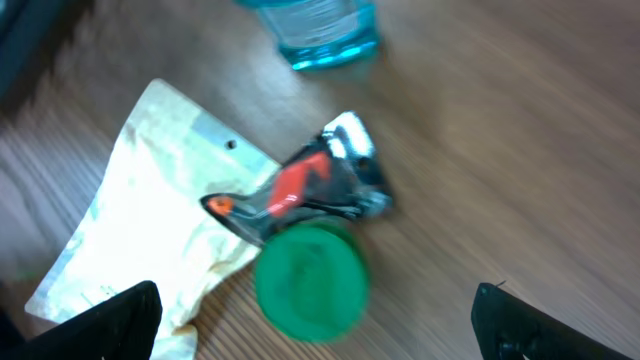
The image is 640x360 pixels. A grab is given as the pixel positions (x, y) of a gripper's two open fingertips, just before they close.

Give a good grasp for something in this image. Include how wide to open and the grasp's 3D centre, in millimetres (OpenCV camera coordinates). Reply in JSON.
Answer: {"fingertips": [[267, 226], [372, 318]], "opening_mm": 89, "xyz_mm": [1, 59, 210]}

